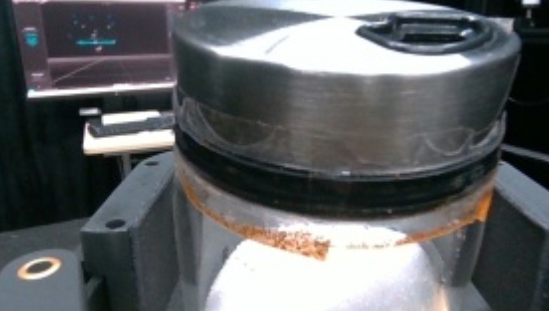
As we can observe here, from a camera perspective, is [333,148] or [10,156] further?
[10,156]

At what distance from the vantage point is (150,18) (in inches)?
72.25

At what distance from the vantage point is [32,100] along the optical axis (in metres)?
1.687

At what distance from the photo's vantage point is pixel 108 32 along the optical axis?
1.764 metres

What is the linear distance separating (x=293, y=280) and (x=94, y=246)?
3.2 cm

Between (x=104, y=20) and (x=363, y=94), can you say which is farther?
(x=104, y=20)

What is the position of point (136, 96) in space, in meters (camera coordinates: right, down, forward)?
(-0.620, -0.263, 1.936)

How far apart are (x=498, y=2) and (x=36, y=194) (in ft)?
6.431

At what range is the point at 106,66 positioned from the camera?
1.784 m

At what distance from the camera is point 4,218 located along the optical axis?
1.905 metres

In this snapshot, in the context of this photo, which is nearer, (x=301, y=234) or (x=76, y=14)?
(x=301, y=234)

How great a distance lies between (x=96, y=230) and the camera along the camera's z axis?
69 mm

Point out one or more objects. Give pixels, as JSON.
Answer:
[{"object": "glass jar", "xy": [321, 306]}]

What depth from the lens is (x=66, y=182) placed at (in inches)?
78.07

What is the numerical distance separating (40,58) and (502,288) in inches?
74.03

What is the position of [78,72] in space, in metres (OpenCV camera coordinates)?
(-0.790, -0.333, 1.736)

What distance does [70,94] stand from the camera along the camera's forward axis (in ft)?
5.697

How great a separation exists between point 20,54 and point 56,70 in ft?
0.433
